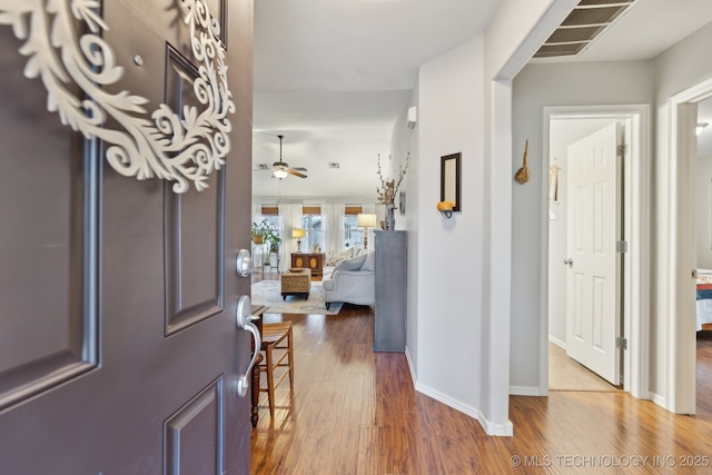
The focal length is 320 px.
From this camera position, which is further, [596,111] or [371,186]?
[371,186]

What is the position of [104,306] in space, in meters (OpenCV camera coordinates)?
(-0.35, 0.10, 0.45)

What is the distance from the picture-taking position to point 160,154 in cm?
53

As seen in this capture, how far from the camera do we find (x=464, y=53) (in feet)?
7.13

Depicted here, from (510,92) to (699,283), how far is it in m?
3.63

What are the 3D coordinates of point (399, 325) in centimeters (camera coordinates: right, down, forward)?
(44, 87, 318)

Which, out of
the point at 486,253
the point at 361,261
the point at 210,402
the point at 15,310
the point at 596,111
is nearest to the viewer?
the point at 15,310

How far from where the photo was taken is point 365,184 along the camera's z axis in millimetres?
8469

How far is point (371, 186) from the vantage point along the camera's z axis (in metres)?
8.57

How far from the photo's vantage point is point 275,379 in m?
2.58

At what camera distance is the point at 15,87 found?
0.35 m

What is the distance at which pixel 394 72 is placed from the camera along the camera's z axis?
104 inches

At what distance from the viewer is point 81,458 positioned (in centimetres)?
41

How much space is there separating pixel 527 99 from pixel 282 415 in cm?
279

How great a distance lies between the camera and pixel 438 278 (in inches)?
91.6

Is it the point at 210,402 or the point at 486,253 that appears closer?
the point at 210,402

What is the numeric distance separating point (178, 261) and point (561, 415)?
8.31ft

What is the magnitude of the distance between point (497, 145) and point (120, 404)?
202 cm

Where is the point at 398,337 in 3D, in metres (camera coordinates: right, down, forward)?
(0.43, 1.00, 3.18)

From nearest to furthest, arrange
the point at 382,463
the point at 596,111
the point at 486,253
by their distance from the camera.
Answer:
the point at 382,463 < the point at 486,253 < the point at 596,111

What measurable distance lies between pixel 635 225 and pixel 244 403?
2.79 metres

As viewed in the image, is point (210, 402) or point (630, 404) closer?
point (210, 402)

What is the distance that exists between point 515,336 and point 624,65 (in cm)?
213
